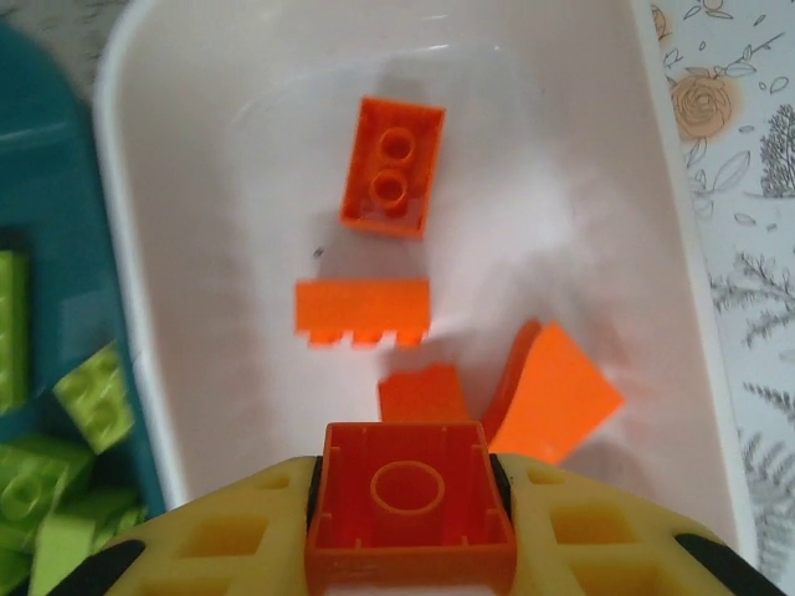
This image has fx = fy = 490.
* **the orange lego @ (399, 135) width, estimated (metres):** 0.031
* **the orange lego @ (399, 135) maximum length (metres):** 0.049
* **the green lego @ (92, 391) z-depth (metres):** 0.187
